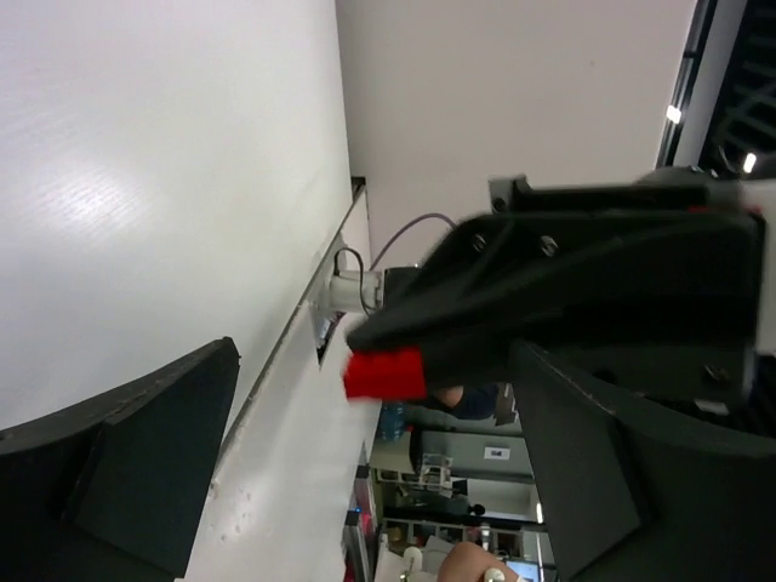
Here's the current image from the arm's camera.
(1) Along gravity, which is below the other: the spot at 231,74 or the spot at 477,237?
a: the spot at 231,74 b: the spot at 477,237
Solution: a
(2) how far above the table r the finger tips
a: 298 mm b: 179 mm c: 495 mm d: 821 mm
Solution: b
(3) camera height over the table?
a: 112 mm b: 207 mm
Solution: b
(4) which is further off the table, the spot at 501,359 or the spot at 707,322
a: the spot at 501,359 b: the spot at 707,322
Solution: b
